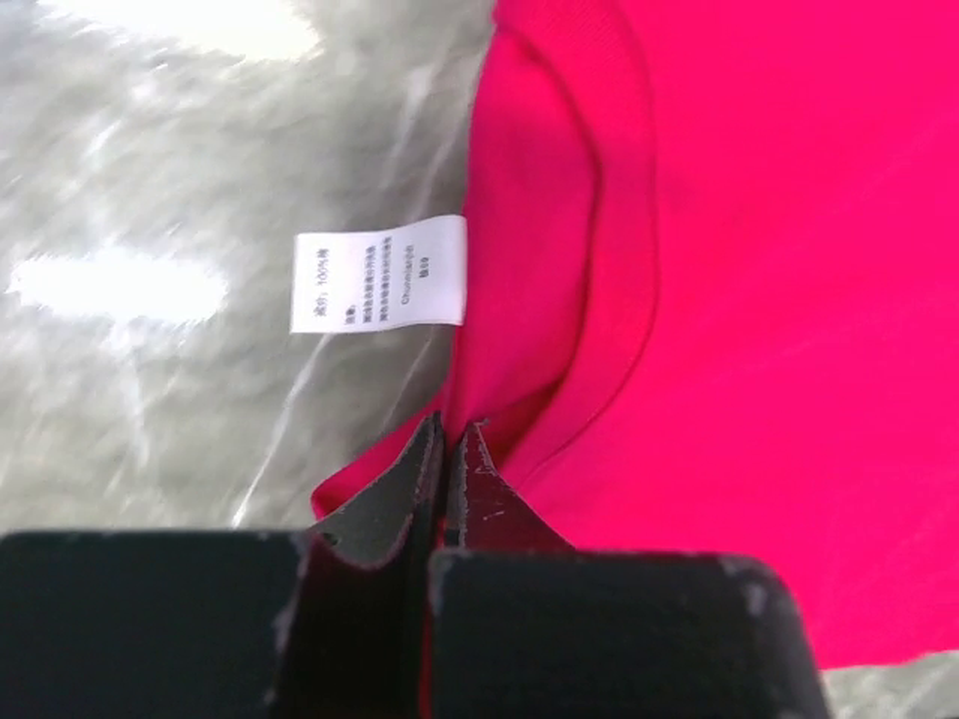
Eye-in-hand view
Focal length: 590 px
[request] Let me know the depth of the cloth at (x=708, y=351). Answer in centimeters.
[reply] 19.8 cm
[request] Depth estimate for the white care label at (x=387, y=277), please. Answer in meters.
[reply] 0.166 m
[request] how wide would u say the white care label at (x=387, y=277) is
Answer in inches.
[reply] 1.1 in
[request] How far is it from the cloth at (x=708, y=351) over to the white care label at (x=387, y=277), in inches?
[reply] 4.3 in
